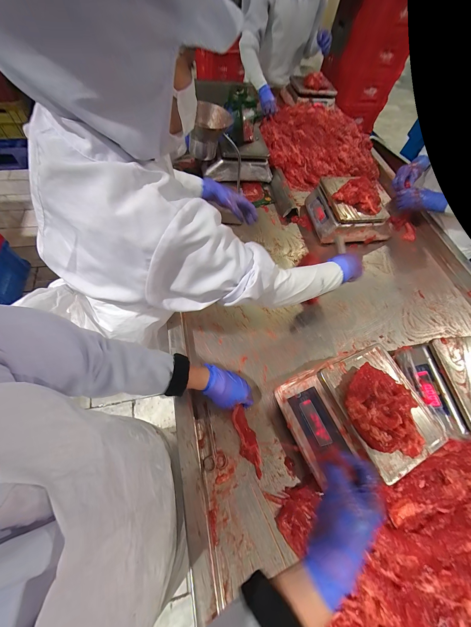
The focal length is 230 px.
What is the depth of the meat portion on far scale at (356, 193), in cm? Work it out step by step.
Edges: (331, 197), (380, 197)
Actual size ≈ 16.5 cm
Size in the image = 380 - 331 = 49 px
Depth = focal length * actual size / size in the image = 230 * 16.5 / 49 = 77.4 cm
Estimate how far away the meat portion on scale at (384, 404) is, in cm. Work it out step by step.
Edges: (383, 371), (383, 453)
Actual size ≈ 14.5 cm
Size in the image = 453 - 371 = 82 px
Depth = focal length * actual size / size in the image = 230 * 14.5 / 82 = 40.7 cm
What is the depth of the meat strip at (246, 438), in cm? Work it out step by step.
Edges: (240, 406), (258, 479)
Actual size ≈ 16.2 cm
Size in the image = sqrt((258 - 240)^2 + (479 - 406)^2) = 75 px
Depth = focal length * actual size / size in the image = 230 * 16.2 / 75 = 49.7 cm
